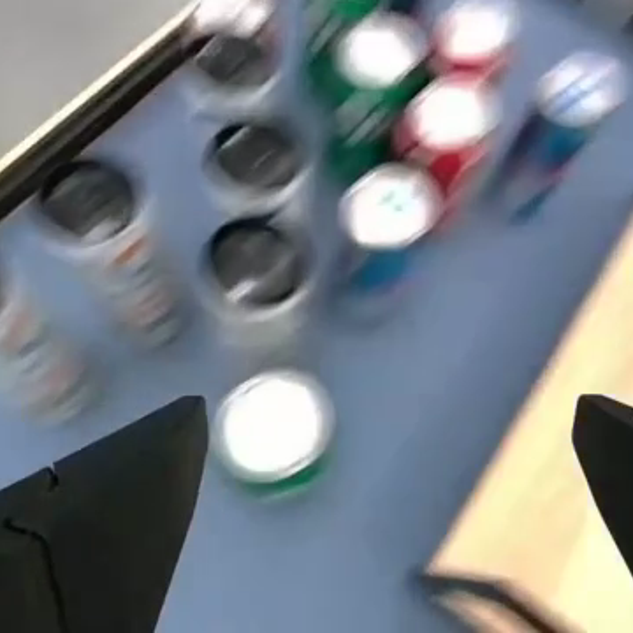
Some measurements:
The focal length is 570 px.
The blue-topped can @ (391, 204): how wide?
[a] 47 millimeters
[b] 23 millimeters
[a]

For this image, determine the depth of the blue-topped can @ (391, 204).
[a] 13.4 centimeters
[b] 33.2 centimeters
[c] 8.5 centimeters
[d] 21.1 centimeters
[b]

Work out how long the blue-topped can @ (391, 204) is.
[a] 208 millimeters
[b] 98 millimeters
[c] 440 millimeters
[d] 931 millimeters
[b]

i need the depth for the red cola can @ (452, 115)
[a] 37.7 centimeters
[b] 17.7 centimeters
[a]

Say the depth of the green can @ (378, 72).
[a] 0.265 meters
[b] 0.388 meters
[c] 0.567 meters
[b]

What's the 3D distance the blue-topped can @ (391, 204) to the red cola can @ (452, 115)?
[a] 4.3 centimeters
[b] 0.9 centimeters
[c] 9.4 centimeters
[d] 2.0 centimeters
[c]

